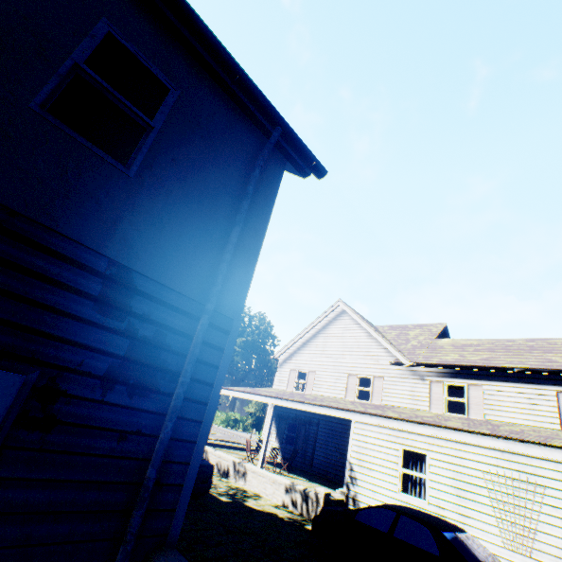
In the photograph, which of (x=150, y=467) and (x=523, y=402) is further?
(x=523, y=402)

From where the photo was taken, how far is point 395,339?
833 inches

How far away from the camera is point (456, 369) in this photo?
15.5 m

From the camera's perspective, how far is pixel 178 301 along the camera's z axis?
3.78 m

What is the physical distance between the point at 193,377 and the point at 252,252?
206 cm

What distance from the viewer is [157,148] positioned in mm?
3866

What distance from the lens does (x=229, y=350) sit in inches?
166

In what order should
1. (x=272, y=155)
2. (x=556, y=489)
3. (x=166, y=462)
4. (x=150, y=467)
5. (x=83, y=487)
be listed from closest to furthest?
(x=83, y=487)
(x=150, y=467)
(x=166, y=462)
(x=272, y=155)
(x=556, y=489)

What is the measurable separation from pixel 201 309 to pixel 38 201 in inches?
79.0

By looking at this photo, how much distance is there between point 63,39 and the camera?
326cm

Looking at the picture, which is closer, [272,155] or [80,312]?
[80,312]

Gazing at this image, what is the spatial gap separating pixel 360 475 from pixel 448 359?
8.23 metres

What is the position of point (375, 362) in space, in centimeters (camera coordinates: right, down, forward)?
(581, 507, 1858)

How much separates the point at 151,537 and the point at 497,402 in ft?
51.7

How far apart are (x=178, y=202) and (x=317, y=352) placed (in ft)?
63.5

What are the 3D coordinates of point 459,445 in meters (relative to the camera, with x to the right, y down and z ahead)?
(5.93, 5.47, 9.93)

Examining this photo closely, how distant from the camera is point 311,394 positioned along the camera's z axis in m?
20.5

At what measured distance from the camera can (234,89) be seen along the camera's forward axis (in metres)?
4.77

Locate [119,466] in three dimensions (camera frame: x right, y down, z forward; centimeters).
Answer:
(-165, 190, 306)

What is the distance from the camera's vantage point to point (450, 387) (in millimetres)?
19240

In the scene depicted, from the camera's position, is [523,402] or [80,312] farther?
[523,402]

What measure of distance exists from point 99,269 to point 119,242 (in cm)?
37

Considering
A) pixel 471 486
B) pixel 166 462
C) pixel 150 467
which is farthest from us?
pixel 471 486
